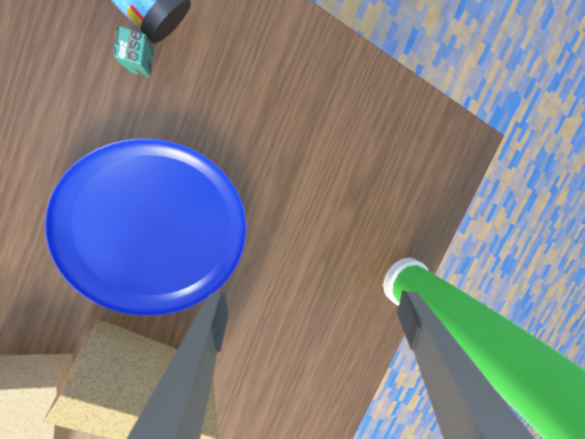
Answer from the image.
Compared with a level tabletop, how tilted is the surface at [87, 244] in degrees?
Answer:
0
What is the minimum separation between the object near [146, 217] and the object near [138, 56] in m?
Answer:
0.073
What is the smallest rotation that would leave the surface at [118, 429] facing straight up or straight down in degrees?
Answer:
0
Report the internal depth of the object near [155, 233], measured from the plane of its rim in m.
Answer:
0.021
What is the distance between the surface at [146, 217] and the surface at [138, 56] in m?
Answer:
0.200
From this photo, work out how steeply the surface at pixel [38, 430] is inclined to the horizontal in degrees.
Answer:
0
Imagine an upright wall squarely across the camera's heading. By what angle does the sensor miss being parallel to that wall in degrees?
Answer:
67
